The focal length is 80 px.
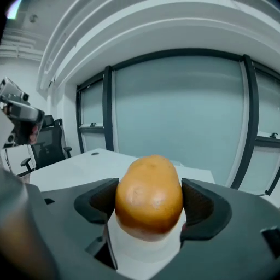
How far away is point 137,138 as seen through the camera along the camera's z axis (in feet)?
3.490

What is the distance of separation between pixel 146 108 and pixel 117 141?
0.635 m

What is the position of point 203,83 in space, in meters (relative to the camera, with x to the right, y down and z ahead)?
(0.615, -0.565, 0.575)

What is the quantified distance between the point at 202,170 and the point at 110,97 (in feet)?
4.200

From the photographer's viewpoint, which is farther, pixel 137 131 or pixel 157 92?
pixel 137 131

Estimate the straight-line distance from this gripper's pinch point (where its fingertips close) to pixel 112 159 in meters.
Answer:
0.501

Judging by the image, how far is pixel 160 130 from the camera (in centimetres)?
90.2

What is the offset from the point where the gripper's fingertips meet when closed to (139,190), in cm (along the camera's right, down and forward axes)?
(-0.9, -0.9, -4.4)

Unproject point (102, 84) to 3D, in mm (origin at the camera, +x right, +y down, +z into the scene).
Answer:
(-605, -853, 1110)

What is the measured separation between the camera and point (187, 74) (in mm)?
624

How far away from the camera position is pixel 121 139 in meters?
1.191

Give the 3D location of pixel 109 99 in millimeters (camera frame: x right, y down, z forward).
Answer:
(-428, -555, 1056)

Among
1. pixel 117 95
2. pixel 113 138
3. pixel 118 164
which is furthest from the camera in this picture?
pixel 113 138

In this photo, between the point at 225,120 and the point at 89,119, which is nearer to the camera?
the point at 225,120

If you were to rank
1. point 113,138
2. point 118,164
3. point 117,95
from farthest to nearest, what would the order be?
point 113,138 → point 117,95 → point 118,164

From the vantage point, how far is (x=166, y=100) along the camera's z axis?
2.612ft

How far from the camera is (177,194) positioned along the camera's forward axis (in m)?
0.062

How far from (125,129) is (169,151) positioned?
633mm

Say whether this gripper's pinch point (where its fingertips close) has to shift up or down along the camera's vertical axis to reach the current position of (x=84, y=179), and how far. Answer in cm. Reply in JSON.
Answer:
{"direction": "down", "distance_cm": 14.3}

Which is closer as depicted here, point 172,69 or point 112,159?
point 112,159

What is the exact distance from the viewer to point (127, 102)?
1.010 meters

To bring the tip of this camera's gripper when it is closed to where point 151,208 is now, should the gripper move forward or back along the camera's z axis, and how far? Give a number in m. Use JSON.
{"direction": "back", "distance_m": 0.052}

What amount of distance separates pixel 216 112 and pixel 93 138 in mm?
1804

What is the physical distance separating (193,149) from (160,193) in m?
0.907

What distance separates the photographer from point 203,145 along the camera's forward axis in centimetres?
71.8

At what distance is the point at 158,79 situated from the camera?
2.521ft

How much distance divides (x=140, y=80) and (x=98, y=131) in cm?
96.3
